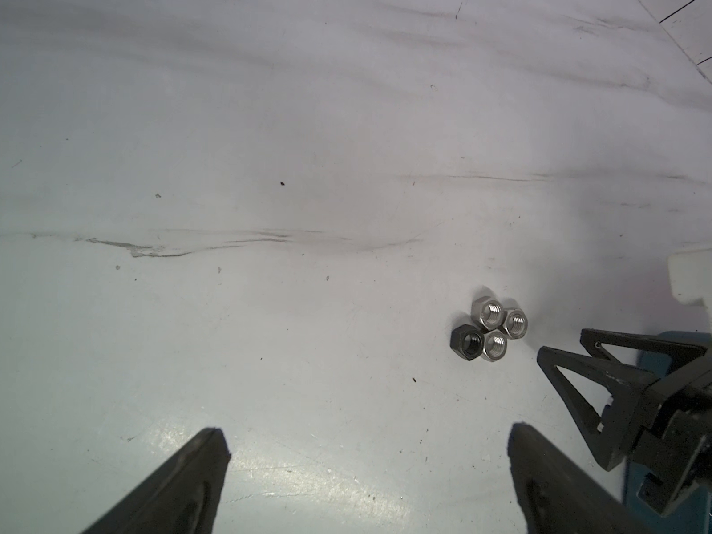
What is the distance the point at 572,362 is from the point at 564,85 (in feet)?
0.807

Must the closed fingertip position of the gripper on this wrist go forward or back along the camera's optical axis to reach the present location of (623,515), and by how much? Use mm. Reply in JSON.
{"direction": "back", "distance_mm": 31}

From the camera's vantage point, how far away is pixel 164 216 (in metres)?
0.186

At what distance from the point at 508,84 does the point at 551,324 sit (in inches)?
8.25

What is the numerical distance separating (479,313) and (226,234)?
0.200m

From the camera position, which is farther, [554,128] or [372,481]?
[554,128]

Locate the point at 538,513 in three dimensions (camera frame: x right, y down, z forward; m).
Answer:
(0.050, 0.063, 0.082)

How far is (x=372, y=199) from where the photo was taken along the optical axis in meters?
0.228

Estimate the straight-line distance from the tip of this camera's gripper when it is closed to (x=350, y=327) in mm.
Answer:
126

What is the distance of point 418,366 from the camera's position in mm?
238

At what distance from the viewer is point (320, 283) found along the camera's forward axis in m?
0.215

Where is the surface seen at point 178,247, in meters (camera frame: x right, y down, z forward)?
(-0.112, -0.011, 0.188)

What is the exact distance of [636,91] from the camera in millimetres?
323

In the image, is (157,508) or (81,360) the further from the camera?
(81,360)

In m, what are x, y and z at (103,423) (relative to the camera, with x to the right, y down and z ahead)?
(-0.148, 0.086, 0.174)

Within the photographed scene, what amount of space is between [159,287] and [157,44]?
142 millimetres

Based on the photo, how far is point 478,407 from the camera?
0.255 m

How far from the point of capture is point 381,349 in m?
0.228

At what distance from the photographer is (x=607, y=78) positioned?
1.016 ft

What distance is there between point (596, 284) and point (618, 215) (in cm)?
7.5

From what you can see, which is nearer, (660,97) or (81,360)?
(81,360)

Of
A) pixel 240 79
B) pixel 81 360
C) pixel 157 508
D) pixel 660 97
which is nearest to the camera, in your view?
pixel 157 508

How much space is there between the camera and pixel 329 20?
22.0cm

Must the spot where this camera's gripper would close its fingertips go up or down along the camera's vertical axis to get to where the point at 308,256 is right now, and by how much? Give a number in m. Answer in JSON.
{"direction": "up", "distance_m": 0.058}

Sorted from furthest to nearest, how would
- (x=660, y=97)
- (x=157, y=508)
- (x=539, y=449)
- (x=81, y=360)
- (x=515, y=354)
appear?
(x=660, y=97)
(x=515, y=354)
(x=81, y=360)
(x=539, y=449)
(x=157, y=508)

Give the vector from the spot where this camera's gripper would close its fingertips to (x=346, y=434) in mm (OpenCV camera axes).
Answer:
(-7, 64, 124)

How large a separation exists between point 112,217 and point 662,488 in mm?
336
